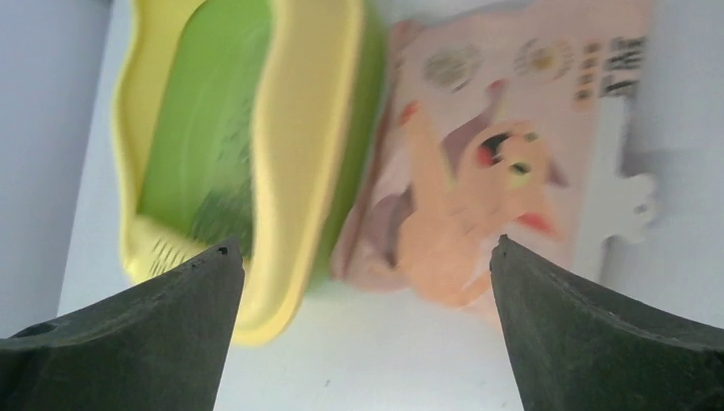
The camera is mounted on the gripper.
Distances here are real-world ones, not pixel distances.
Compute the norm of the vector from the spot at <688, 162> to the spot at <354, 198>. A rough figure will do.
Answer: ~26 centimetres
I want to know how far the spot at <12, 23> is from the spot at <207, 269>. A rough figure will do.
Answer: ~88 centimetres
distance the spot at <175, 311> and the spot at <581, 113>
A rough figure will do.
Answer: ~30 centimetres
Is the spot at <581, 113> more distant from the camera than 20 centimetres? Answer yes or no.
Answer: yes
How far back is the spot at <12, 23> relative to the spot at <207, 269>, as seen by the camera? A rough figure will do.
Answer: ~61 centimetres
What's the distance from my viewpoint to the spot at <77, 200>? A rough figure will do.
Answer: ~76 centimetres
